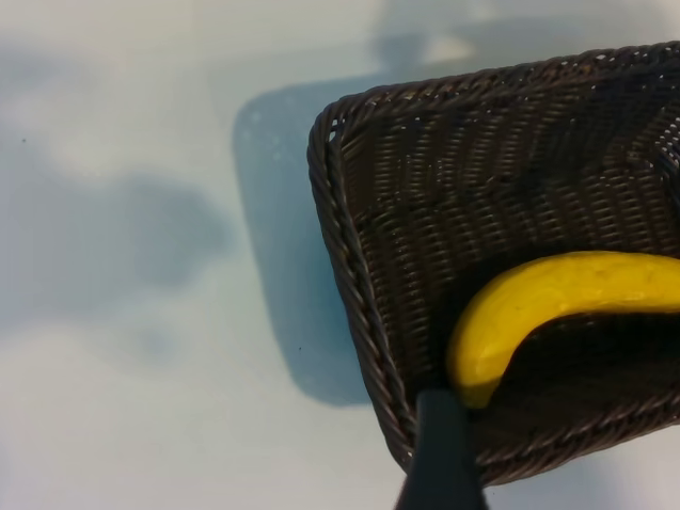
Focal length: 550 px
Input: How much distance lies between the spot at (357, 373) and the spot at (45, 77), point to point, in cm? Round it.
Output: A string stretched from the spot at (357, 373) to the spot at (45, 77) would measure 26cm.
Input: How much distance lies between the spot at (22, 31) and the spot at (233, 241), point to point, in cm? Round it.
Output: A string stretched from the spot at (22, 31) to the spot at (233, 241) would measure 19cm.
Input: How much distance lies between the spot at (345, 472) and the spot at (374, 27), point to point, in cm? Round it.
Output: A string stretched from the spot at (345, 472) to the spot at (374, 27) would measure 30cm.
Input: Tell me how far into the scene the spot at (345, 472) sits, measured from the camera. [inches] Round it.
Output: In camera coordinates, the spot at (345, 472) has a depth of 13in.
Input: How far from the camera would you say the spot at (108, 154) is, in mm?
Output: From the viewpoint of this photo, the spot at (108, 154) is 337mm away.
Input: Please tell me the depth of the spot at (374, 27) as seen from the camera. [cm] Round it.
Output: The spot at (374, 27) has a depth from the camera of 39cm.
